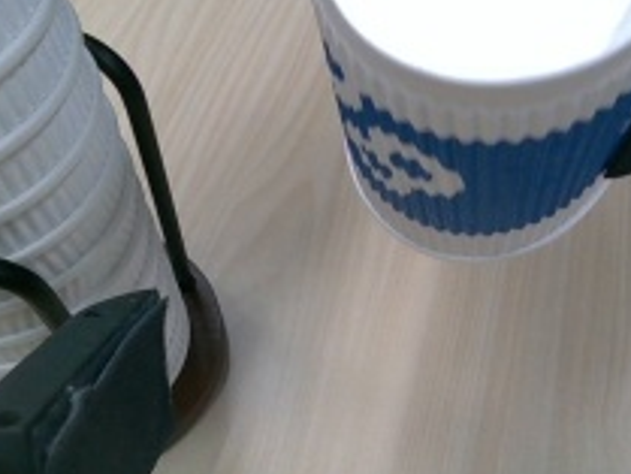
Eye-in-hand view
I need to know which of the point at column 300, row 61 and the held cup located at column 499, row 89 is farther from the camera.
[a] the held cup located at column 499, row 89 [b] the point at column 300, row 61
=> b
What is the depth value of the point at column 191, row 4?
[a] 41 cm [b] 24 cm [c] 69 cm [d] 14 cm
=> a
How far off is the point at column 227, row 457 from whoever took this picture?
[a] 103 cm [b] 50 cm [c] 25 cm
=> c
When you look at this photo, can you tell me which of the two, the point at column 605, row 76 or the point at column 508, row 397, is positioned farther away from the camera that took it?
[a] the point at column 605, row 76 [b] the point at column 508, row 397
=> b
Estimate the camera's range to the point at column 421, row 445.
[a] 25 cm [b] 13 cm
=> a
Find the distance between the point at column 258, row 351 and the camera.
[a] 27 cm [b] 58 cm
=> a
